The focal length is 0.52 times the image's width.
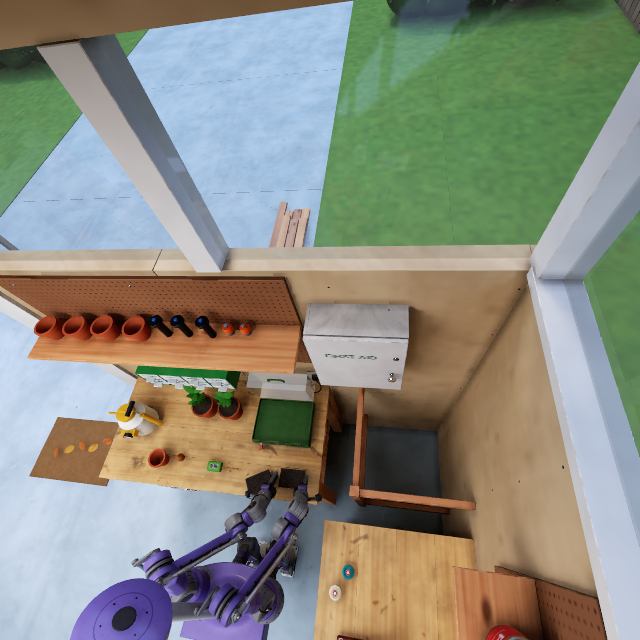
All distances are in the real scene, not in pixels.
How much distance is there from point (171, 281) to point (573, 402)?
1.223m

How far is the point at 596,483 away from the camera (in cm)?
70.0

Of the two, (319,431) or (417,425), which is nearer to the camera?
(319,431)

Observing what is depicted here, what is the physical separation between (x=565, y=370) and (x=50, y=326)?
191.3 cm

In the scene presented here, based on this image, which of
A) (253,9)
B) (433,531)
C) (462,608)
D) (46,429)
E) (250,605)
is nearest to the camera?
(253,9)

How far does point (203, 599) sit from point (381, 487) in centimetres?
133.3

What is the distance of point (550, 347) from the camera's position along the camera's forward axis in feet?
2.804

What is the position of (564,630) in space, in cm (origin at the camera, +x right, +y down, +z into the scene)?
(53.2, 67.6, 75.8)

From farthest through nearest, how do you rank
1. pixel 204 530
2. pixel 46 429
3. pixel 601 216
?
pixel 46 429, pixel 204 530, pixel 601 216

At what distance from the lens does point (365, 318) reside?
1212 mm

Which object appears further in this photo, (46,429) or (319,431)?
(46,429)

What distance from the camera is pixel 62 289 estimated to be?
1369mm

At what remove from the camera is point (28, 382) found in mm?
3422

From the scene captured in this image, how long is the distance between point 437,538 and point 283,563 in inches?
39.15

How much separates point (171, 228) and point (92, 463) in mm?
2813

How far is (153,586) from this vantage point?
1.044 metres

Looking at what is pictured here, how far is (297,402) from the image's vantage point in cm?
195.4

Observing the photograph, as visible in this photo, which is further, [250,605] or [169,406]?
[169,406]

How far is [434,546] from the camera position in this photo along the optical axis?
5.165 feet

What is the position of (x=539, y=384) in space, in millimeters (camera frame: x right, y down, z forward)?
(600, 176, 952)

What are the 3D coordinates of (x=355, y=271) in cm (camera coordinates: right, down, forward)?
(11.1, -15.2, 108.9)

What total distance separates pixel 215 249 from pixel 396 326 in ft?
2.122

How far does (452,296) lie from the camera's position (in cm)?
114.4
